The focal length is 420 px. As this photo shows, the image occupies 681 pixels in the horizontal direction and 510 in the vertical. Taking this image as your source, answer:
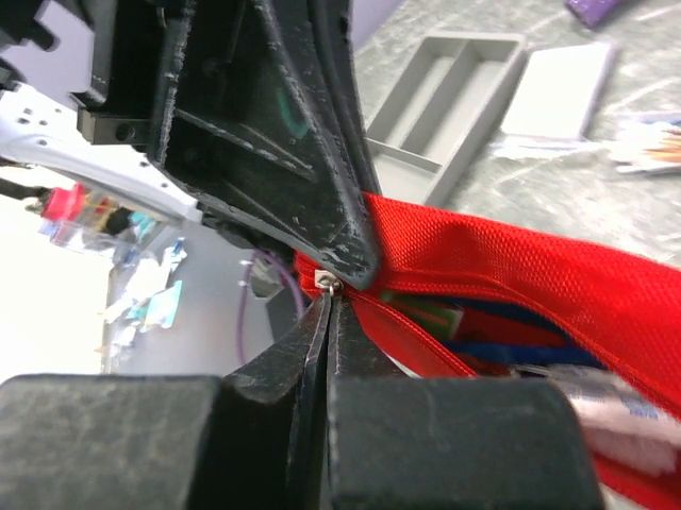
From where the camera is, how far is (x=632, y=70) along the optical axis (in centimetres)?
35.4

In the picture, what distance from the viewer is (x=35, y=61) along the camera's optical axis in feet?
1.887

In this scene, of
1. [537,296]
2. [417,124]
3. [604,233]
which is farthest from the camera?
[417,124]

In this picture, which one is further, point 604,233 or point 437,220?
point 604,233

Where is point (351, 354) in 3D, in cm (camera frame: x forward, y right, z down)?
(9.0, 0.1, 2.2)

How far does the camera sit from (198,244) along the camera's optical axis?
0.719m

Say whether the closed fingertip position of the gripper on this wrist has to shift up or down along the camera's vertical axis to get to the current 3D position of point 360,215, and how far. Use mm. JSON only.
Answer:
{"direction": "up", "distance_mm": 29}

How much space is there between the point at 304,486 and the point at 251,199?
0.095 meters

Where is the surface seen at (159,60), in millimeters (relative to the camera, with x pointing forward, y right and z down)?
(135, -62, -63)

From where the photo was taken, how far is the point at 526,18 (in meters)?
0.449

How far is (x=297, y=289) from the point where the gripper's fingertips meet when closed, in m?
0.368

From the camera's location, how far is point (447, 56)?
19.73 inches

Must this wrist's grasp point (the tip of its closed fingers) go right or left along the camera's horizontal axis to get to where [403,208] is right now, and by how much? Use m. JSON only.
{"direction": "right", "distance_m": 0.021}

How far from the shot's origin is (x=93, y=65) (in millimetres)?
127

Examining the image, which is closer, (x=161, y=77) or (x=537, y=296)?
(x=537, y=296)

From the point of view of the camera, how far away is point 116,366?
75.2 centimetres

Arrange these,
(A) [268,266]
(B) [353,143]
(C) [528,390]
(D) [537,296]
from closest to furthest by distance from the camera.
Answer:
(C) [528,390] → (D) [537,296] → (B) [353,143] → (A) [268,266]

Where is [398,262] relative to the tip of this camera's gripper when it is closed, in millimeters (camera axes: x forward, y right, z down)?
(-26, 20, -15)

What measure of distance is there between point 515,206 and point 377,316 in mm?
283

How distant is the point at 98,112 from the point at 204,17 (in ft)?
0.146

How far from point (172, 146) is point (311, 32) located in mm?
57

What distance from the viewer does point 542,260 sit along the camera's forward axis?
100 millimetres

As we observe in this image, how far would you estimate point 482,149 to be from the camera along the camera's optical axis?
1.389 ft

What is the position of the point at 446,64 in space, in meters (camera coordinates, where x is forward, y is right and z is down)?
(0.498, 0.117, -0.226)

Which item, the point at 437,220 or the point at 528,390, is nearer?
the point at 528,390

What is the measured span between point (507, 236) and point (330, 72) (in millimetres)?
71

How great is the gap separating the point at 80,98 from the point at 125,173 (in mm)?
311
